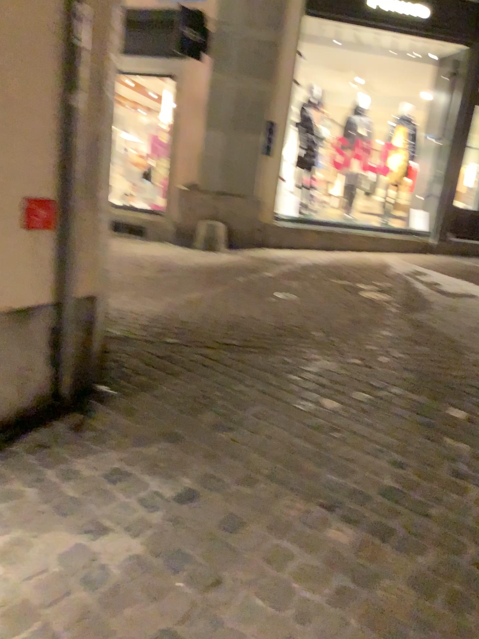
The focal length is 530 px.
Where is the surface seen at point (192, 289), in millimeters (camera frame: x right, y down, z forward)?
(-390, -192, 4449)

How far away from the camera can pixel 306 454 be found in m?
2.08

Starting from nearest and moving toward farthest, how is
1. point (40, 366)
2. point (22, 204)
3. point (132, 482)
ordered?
1. point (132, 482)
2. point (22, 204)
3. point (40, 366)

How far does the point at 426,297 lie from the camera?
4.79 m

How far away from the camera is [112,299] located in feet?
12.9

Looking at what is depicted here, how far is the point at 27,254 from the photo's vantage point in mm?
2119

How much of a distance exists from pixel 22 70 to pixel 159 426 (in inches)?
56.8

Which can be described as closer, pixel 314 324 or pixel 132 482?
pixel 132 482

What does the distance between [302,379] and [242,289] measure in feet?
6.43

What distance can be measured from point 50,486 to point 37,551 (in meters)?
0.28

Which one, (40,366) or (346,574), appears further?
(40,366)

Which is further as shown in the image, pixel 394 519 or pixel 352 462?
pixel 352 462

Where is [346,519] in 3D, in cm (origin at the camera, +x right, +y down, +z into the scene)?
(36, 68, 175)

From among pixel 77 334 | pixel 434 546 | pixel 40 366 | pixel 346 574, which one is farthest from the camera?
pixel 77 334

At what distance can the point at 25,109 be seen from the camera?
194 cm

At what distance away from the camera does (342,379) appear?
2.76 m

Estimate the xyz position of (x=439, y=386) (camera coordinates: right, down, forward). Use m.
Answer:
(1.05, 0.39, 2.78)

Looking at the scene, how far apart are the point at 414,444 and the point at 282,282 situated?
9.58 feet

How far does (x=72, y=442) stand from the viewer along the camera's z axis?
2057 millimetres

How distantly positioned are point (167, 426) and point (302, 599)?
3.06 feet

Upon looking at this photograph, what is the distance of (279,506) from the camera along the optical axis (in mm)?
1791

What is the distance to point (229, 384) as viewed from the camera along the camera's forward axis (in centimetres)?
260

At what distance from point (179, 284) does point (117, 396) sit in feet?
7.56
